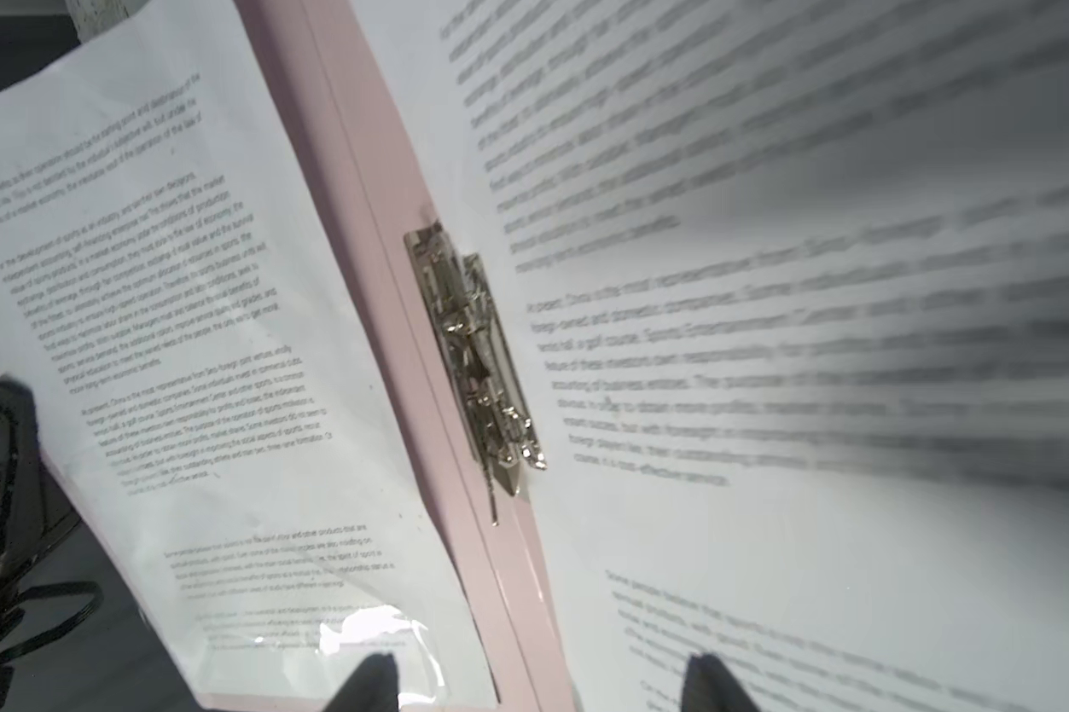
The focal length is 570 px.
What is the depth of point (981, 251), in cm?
8.3
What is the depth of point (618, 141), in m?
0.12
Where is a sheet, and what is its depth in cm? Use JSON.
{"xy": [102, 213], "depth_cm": 22.9}
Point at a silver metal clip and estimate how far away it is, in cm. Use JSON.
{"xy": [506, 448], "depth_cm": 19.2}
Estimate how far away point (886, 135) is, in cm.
8.6
